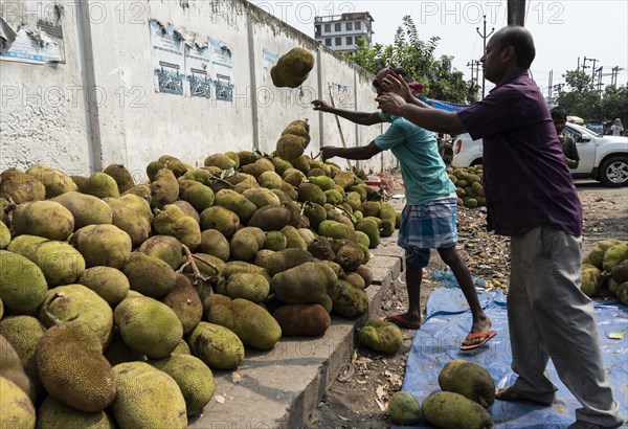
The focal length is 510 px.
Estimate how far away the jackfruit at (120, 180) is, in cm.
370.1
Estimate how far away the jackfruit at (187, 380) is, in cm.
226.8
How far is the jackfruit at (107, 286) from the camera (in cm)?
243.4
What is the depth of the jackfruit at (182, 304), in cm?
266.6
